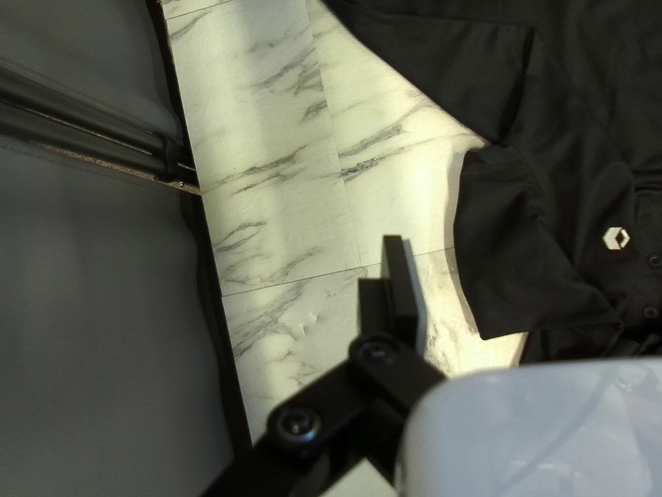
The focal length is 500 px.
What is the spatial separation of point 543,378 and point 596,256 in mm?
446

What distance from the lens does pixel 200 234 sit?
1.794 ft

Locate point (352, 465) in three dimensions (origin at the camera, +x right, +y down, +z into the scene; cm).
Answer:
(0.5, 4.5, 10.1)

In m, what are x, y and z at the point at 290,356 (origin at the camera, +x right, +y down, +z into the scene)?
(-0.043, 0.114, 0.522)

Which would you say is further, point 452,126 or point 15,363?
point 452,126

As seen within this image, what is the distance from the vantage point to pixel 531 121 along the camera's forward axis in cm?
46.6

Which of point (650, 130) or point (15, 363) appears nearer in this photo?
point (15, 363)

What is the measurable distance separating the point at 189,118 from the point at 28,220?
0.246m

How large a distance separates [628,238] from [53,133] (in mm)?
496

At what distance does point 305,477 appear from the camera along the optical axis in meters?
0.087

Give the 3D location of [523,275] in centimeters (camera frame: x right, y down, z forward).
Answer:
(17.7, 2.5, 45.2)

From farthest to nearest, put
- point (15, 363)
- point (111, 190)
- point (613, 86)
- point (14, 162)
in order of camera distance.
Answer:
point (613, 86), point (111, 190), point (14, 162), point (15, 363)

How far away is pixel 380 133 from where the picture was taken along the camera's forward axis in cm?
51.2

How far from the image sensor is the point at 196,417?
48.5 centimetres

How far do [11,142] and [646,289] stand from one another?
53.6cm

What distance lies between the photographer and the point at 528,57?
473 millimetres

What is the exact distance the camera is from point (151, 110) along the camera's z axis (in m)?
0.501

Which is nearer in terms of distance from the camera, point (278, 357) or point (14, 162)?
point (14, 162)

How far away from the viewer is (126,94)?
464mm

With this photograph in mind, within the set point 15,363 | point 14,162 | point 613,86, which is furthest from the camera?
point 613,86

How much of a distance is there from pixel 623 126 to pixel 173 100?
459 millimetres

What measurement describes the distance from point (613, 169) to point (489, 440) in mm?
462

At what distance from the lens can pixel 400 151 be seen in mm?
508
